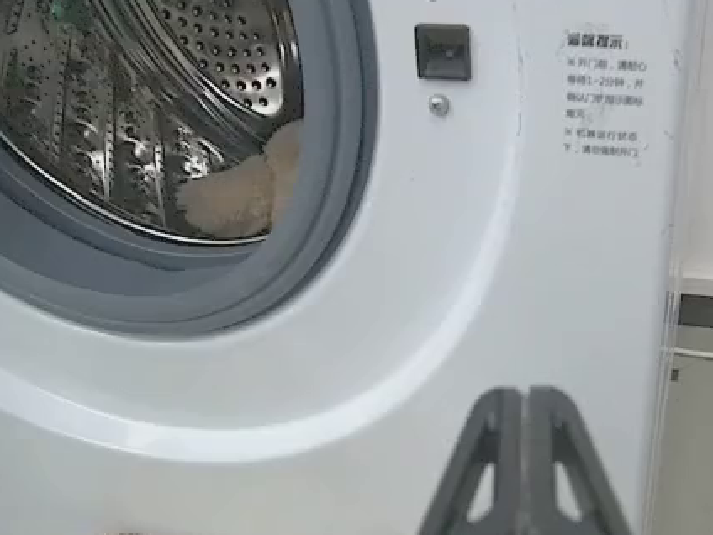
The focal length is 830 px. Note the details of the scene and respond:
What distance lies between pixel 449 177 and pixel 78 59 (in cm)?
38.1

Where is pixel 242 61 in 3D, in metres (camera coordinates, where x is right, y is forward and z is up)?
(-0.099, 0.794, 0.184)

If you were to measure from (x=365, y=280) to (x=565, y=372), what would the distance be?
111 millimetres

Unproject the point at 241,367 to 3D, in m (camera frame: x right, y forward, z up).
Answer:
(-0.065, 0.483, -0.057)

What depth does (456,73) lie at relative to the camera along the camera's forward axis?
0.343 metres

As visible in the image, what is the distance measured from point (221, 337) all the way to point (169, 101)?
1.000 feet

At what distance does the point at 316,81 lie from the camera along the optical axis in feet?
1.203

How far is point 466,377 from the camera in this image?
0.395 meters

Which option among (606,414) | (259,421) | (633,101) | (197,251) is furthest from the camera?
(197,251)

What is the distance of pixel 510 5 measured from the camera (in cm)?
32.0

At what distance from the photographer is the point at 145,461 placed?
0.532m

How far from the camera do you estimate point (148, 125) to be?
0.700m

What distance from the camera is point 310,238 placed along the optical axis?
0.413 m

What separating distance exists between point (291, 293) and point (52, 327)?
172 mm

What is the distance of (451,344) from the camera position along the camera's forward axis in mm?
392

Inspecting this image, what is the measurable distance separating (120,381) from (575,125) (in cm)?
33.8

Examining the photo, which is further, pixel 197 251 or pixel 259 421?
pixel 197 251

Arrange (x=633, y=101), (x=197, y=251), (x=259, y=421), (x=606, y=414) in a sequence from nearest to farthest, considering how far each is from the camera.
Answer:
(x=633, y=101)
(x=606, y=414)
(x=259, y=421)
(x=197, y=251)

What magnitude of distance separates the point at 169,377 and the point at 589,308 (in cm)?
27.1

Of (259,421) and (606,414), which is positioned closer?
(606,414)

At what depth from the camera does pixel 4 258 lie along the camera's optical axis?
1.700 ft

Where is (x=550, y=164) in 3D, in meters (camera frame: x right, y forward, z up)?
(0.077, 0.325, 0.042)
